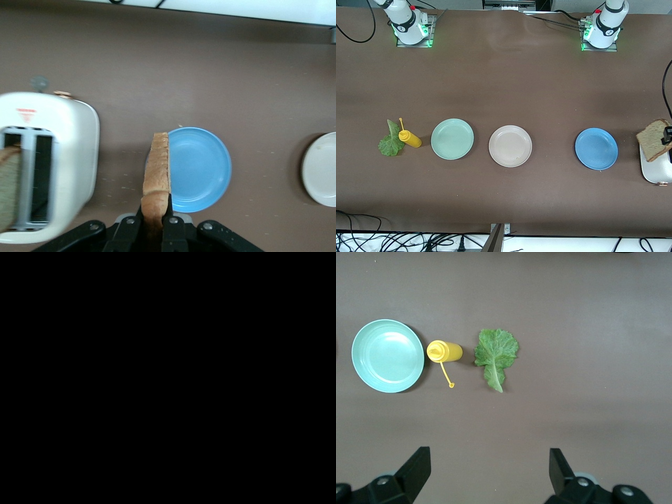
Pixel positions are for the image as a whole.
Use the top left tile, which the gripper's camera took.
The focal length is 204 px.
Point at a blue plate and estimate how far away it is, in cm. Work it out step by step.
Location: (210, 168)
Edges: (199, 128), (201, 210)
Size in the image = sqrt((201 - 199)^2 + (210 - 128)^2) = 82 px
True size: about 19.2 cm
Depth = focal length * true size / size in the image = 204 * 19.2 / 82 = 47.8 cm
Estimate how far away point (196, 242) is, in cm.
10.6
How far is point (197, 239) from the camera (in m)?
0.107
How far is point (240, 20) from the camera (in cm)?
49.4
